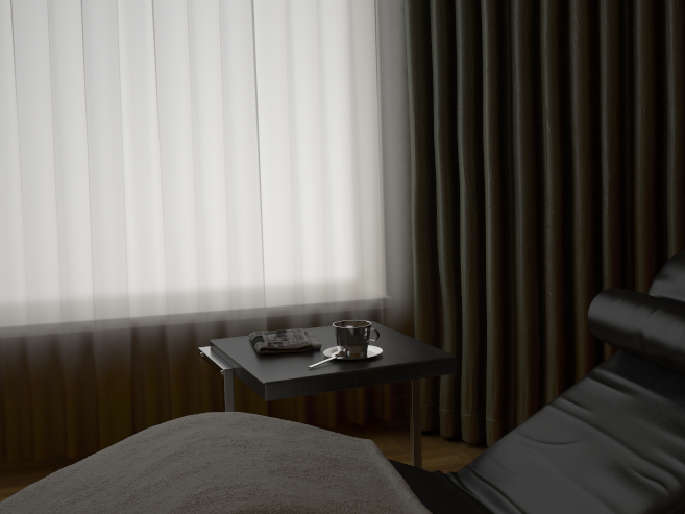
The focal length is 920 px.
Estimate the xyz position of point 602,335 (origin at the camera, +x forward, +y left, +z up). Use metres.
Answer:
(2.06, -0.58, -0.18)

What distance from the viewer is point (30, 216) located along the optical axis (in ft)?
9.83

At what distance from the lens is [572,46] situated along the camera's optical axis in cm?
284

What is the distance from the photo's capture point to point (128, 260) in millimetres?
3126

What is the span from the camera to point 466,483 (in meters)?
1.99

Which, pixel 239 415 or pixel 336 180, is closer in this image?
pixel 239 415

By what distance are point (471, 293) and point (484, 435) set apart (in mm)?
497

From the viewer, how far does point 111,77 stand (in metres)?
3.01

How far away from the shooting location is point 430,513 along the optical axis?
1.58m

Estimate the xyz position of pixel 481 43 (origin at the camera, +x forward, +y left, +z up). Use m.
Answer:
(3.04, -0.46, 0.72)

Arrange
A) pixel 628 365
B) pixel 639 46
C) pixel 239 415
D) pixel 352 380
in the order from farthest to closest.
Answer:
pixel 639 46 → pixel 352 380 → pixel 628 365 → pixel 239 415

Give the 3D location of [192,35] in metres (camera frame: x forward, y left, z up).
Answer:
(3.04, 0.50, 0.73)

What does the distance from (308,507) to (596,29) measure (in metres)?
1.99

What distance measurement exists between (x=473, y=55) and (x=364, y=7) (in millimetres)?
454

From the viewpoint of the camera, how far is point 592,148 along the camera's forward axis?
288cm

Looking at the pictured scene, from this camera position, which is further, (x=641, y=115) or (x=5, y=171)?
(x=5, y=171)

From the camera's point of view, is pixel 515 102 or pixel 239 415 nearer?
pixel 239 415

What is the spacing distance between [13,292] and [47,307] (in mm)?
117

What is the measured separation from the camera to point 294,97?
3.14 m

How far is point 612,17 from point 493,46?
384 mm

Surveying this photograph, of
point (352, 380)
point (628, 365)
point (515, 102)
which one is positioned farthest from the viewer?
point (515, 102)

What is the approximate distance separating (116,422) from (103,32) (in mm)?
1293

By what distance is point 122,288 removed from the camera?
10.1 feet
